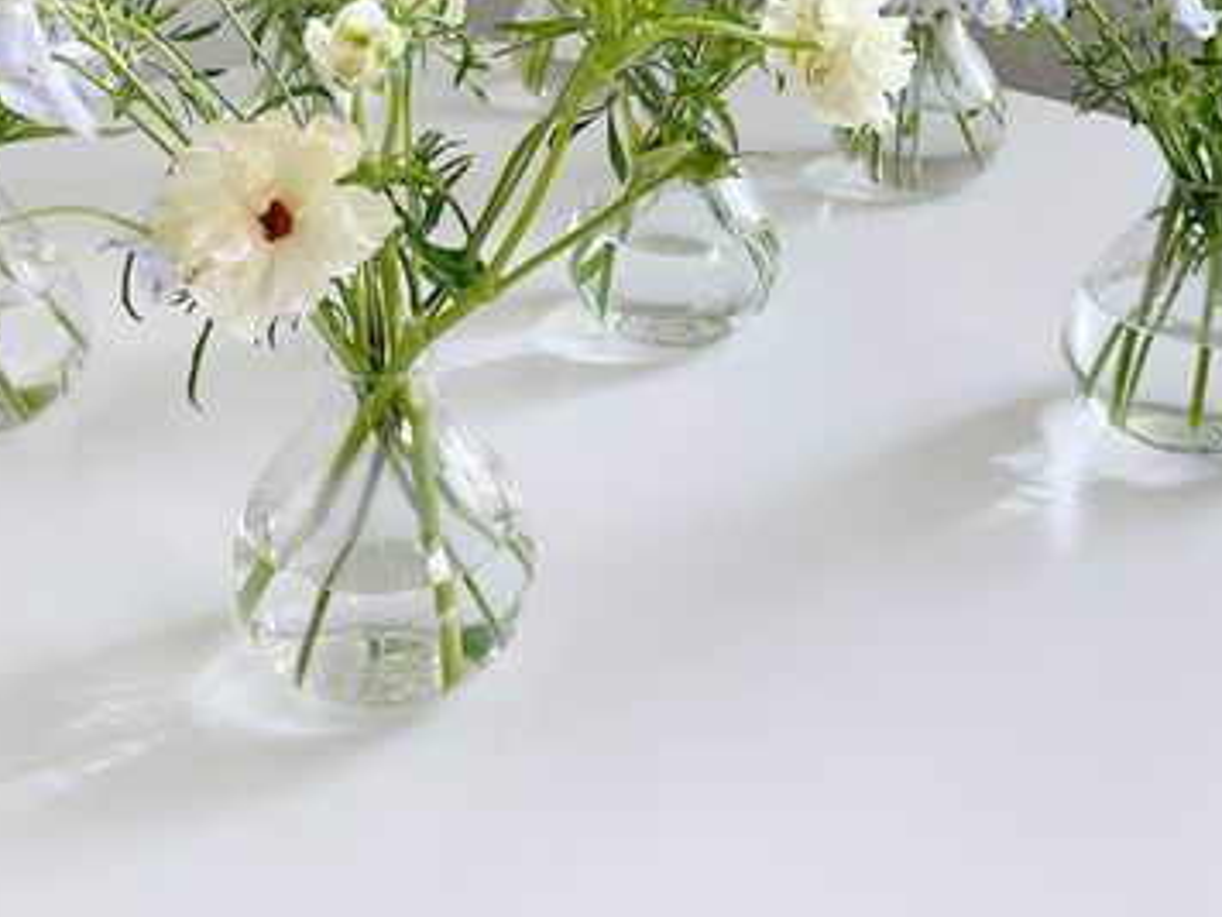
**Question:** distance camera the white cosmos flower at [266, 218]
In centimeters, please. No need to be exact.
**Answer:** 98 centimeters from the camera.

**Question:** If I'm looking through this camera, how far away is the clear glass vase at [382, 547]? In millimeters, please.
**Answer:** Looks like 1135 millimeters.

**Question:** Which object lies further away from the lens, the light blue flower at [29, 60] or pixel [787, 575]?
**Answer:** Pixel [787, 575] is more distant.

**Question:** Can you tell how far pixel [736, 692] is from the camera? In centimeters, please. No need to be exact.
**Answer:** Roughly 117 centimeters from the viewpoint.

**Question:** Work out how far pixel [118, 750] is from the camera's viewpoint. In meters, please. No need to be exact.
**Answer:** 1.13 meters from the camera.

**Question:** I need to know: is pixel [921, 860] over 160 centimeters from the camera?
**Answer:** no

